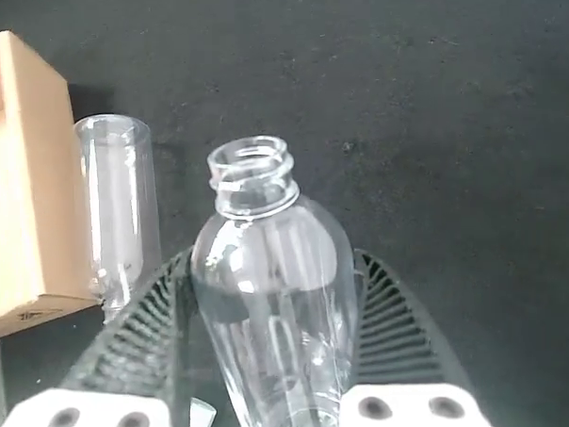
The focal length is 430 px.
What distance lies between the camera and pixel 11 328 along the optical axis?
0.23 m

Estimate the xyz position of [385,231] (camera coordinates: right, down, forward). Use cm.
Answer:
(5.2, 0.9, 22.3)

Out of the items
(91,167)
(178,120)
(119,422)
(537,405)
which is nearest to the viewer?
(119,422)

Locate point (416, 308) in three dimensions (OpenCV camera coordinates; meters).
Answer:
(0.031, 0.022, 0.102)

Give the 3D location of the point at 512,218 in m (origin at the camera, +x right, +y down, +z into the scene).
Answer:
(0.112, 0.002, 0.214)

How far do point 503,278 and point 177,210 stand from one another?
17.3cm

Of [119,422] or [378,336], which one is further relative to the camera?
[378,336]

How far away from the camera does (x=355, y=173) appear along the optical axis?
0.23 meters

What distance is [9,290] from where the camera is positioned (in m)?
0.25

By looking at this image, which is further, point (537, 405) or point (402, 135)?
point (402, 135)

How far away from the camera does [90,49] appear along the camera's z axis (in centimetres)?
28.5

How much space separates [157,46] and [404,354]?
25.5 cm

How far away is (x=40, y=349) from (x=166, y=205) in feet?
0.35

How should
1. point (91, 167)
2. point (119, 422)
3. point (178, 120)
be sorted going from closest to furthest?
point (119, 422), point (91, 167), point (178, 120)

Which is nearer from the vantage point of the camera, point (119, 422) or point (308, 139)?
point (119, 422)

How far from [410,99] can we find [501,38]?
60mm

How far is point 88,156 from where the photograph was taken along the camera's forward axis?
224 millimetres

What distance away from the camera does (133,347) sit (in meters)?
0.09

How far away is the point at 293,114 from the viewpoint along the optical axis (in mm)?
248

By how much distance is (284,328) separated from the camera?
0.361 feet

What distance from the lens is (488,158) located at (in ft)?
0.73

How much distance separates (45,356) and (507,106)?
0.934 ft
